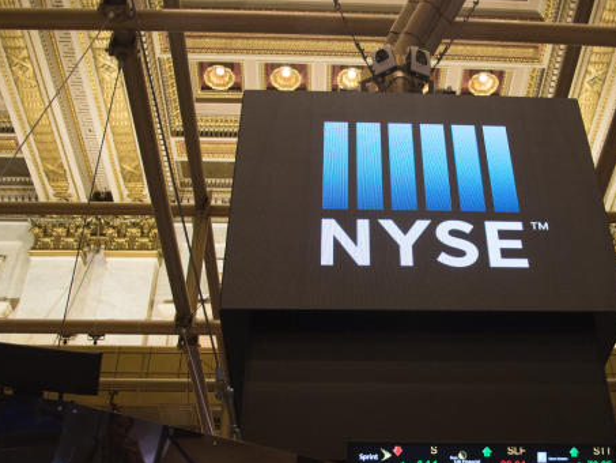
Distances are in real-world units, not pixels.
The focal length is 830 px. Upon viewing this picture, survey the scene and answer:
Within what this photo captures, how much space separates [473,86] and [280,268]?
13.2 metres

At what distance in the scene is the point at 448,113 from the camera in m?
6.11

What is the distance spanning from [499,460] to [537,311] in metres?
1.02

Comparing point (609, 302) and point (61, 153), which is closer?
point (609, 302)

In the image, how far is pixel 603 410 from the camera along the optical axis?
4855 millimetres

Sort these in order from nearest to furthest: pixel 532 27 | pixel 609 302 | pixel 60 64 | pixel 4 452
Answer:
pixel 4 452 → pixel 609 302 → pixel 532 27 → pixel 60 64

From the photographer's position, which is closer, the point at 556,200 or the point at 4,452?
the point at 4,452

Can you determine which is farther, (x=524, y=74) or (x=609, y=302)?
(x=524, y=74)

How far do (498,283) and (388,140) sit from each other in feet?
4.60

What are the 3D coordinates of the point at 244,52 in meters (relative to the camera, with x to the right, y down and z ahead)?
(-1.24, -3.57, 17.13)

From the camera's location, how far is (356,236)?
5.29 metres

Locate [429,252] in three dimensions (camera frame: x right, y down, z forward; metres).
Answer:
(0.77, 0.13, 5.19)

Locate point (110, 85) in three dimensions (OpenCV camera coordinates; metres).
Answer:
(-3.74, -2.80, 16.70)

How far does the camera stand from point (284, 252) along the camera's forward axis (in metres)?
5.21

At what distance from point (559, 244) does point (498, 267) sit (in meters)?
0.48

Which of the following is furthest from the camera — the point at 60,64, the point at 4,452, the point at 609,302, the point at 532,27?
the point at 60,64

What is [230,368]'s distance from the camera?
542 centimetres

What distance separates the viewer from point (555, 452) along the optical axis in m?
4.39

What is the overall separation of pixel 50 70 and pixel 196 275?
8091mm

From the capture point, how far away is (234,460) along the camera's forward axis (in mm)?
4161

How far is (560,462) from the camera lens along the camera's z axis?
436cm

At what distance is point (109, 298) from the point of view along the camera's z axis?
1842 centimetres

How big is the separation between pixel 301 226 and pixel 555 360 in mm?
1807
